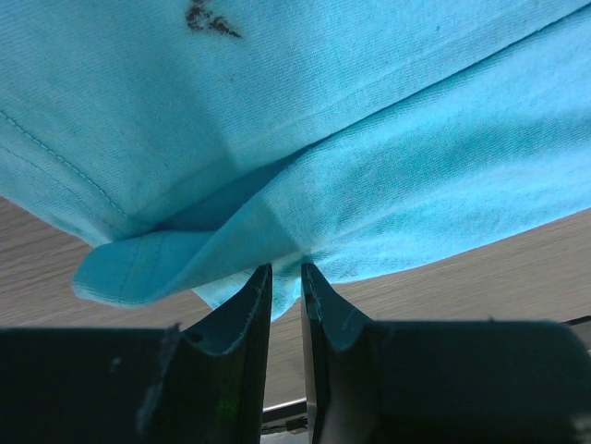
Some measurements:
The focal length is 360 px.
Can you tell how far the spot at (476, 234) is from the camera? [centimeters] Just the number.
14.6

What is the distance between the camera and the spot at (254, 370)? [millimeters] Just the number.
72

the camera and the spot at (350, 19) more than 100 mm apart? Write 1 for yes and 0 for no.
0

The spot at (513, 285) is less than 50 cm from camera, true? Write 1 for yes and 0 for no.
1

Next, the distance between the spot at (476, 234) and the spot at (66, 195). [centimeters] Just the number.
14.3

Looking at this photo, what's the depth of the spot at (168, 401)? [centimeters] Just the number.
3.3

